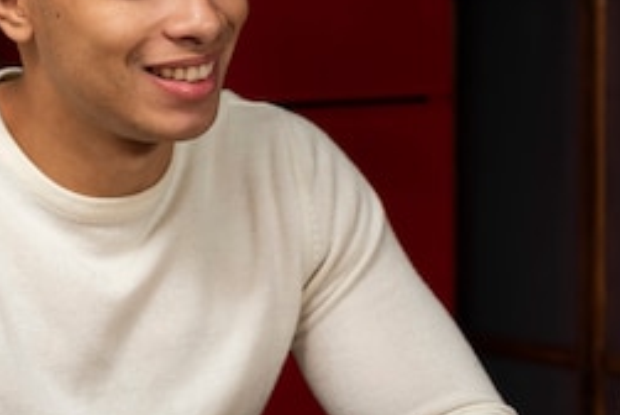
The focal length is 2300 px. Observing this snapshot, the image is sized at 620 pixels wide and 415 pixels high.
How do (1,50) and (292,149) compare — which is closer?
(292,149)

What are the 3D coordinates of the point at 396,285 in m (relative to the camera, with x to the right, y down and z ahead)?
(0.08, 0.07, 2.11)

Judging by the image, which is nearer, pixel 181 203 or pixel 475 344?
pixel 181 203

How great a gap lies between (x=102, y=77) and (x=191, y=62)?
0.25 feet

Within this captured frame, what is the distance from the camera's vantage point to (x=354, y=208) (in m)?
2.13

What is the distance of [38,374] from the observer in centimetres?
191

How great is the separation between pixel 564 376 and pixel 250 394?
7.10ft

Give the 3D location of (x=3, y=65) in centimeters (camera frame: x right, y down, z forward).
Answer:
(-51, -24, 383)

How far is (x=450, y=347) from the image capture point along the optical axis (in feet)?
6.80

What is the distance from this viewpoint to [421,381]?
2043 millimetres

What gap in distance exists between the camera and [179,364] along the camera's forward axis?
199cm

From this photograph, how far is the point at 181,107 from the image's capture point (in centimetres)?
184

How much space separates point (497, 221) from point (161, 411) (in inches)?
91.5

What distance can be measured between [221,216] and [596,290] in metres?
2.07

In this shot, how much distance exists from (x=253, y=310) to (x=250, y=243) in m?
0.06

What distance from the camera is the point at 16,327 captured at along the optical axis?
1907mm

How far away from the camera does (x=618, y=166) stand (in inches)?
157

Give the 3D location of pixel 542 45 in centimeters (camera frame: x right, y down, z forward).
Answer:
(42, -29, 414)

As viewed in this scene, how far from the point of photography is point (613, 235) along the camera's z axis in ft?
13.2

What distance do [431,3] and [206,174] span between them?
205 cm

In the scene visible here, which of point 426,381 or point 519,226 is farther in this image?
point 519,226
